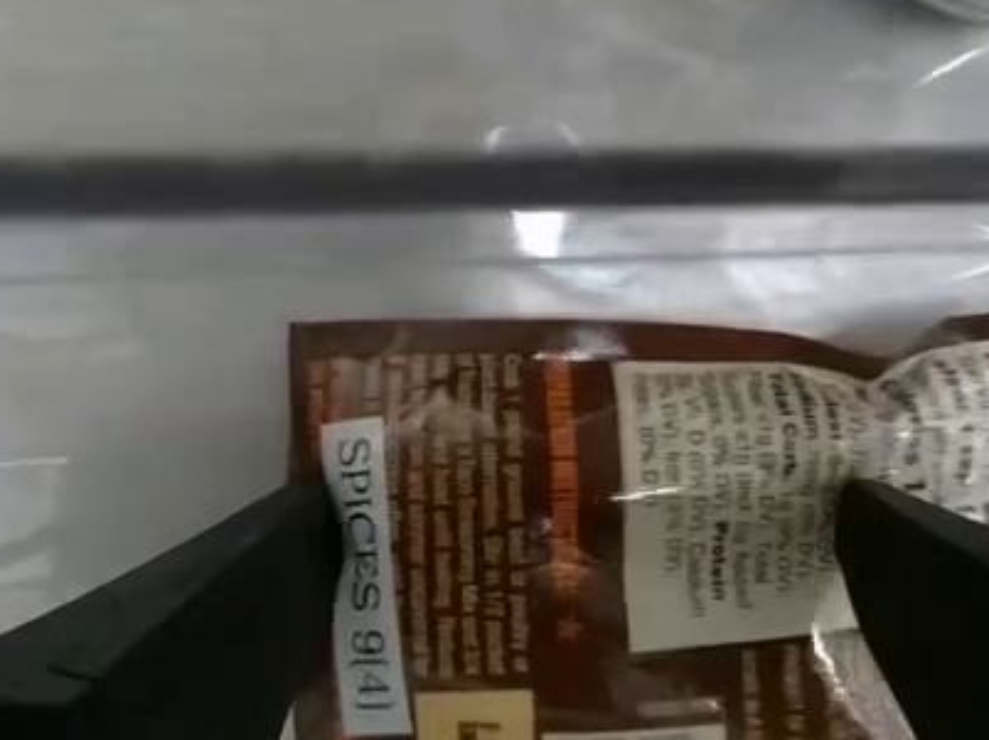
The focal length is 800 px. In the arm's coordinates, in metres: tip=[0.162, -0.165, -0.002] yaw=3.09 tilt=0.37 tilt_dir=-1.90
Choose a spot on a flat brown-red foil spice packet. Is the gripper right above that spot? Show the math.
Flat brown-red foil spice packet: at (697, 549)
Going straight down, the gripper lands at: (584, 515)
Offset right in the image ≈ 0.015 m
Offset up in the image ≈ -0.004 m
Image right, in the arm's axes = (cos(yaw), sin(yaw)) = (cos(3.09), sin(3.09)) = (-0.999, 0.052)
Image up, in the arm's axes = (-sin(yaw), cos(yaw)) = (-0.052, -0.999)
Move = offset right × image right + offset up × image up = 0.015 × (-0.999, 0.052) + (-0.004) × (-0.052, -0.999) = (-0.015, 0.005) m
New position = tip + move = (0.162, -0.165) + (-0.015, 0.005) = (0.147, -0.160) m
Length of the move = √((-0.015)² + 0.005²) = 0.016 m
Lined up (within 0.02 m)? 0.016 < 0.02, so yes
